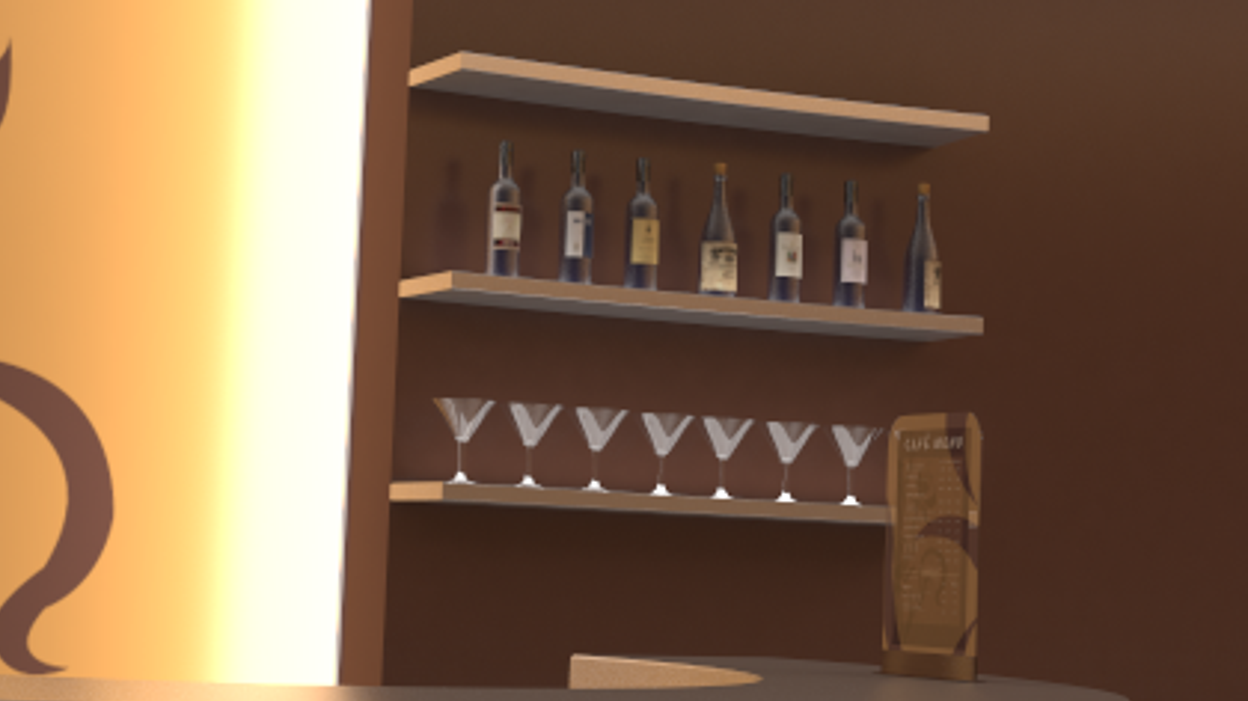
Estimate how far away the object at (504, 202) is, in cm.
545.7
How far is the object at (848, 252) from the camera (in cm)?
579.0
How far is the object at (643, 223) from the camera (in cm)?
560.2
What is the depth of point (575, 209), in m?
5.497
